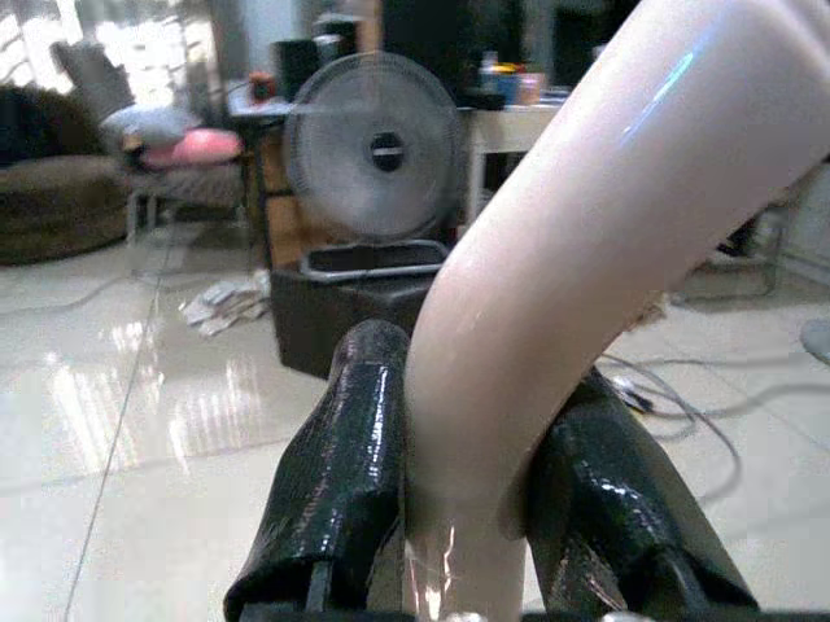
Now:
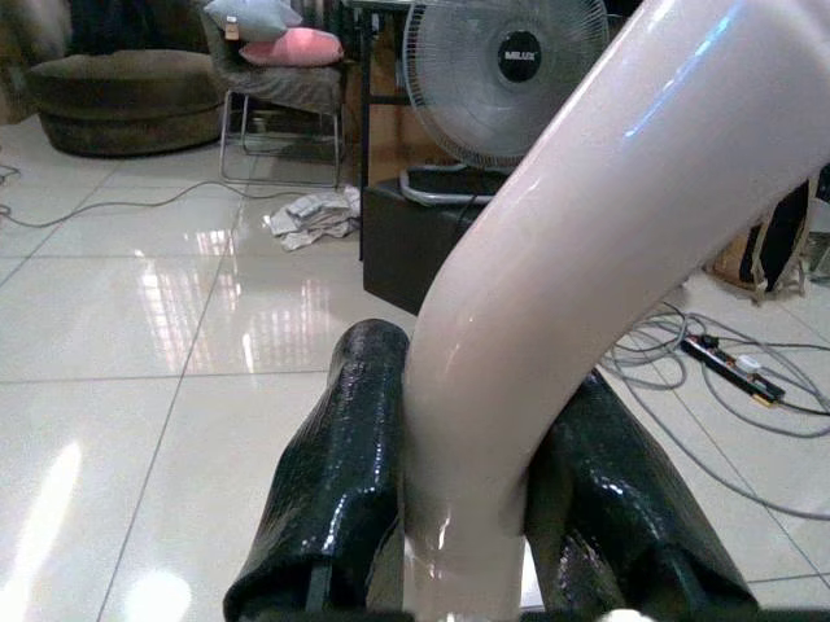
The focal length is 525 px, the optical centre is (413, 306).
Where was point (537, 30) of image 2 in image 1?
[400, 130]
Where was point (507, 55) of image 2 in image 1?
[377, 151]
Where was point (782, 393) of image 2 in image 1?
[651, 404]
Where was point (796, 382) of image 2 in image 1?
[662, 393]
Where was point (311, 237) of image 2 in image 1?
[227, 322]
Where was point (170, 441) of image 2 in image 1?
[98, 536]
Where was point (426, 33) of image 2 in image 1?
[306, 138]
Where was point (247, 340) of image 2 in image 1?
[173, 427]
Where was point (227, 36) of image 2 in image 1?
[127, 146]
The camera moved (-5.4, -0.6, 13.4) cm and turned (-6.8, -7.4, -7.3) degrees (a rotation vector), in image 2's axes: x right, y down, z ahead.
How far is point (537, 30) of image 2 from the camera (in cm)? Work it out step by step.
Same point in image 1: (400, 130)
Lens distortion: small
Without the rotation = (400, 130) rotated by (6.8, 7.4, 7.3) degrees = (497, 60)
Shift in x = 497 - 537 = -40 px
Pixels from centre = 497 - 413 = 84 px
Depth = (focal length * move right - pixels from centre * move ahead) / shift = (525 * (-5.4) - 84 * 13.4) / (-40) = (-2835 - 1125.6) / (-40) = -3960.6 / (-40) = 99.0 cm
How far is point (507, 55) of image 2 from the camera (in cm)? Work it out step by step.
Same point in image 1: (377, 151)
Lens distortion: small
Without the rotation = (377, 151) rotated by (6.8, 7.4, 7.3) degrees = (470, 81)
Shift in x = 470 - 507 = -37 px
Pixels from centre = 470 - 413 = 57 px
Depth = (focal length * move right - pixels from centre * move ahead) / shift = (525 * (-5.4) - 57 * 13.4) / (-37) = (-2835 - 763.8) / (-37) = -3598.8 / (-37) = 97.3 cm
